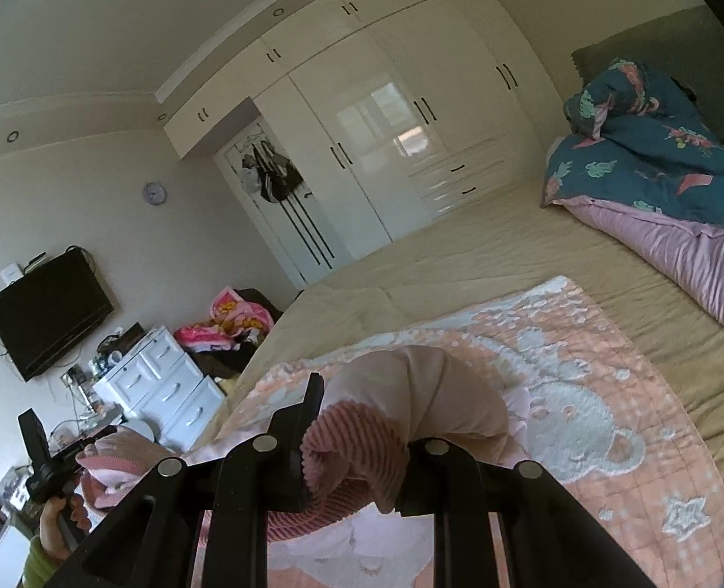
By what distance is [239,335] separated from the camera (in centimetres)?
207.7

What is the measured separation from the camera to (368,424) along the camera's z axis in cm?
7.5

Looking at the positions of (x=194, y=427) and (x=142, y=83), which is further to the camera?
(x=142, y=83)

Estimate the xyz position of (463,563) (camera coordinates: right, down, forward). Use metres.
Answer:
(0.020, 0.050, 0.040)

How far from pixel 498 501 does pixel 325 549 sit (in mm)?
422

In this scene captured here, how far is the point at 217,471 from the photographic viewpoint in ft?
0.215

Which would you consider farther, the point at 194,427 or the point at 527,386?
the point at 194,427

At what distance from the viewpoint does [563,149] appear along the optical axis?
3.033ft

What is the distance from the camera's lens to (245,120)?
107.49 inches

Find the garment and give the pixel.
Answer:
[435,400]

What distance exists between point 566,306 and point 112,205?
2.691 meters

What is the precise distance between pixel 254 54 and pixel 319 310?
2470 mm

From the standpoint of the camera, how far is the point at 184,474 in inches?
2.37

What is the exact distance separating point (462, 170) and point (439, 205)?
0.358 metres

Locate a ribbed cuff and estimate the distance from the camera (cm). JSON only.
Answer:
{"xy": [353, 456], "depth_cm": 7.1}

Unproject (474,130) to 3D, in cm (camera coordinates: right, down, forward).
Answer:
(91.4, -132.9, 216.6)

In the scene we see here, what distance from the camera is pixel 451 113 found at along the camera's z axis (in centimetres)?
213.8

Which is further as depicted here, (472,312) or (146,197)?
(146,197)

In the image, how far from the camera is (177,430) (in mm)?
1356
